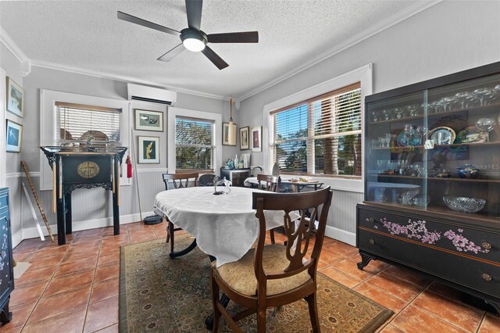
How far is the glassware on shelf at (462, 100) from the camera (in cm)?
176.4
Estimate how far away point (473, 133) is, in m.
1.75
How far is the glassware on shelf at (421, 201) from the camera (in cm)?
198.4
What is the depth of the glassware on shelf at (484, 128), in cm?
169.0
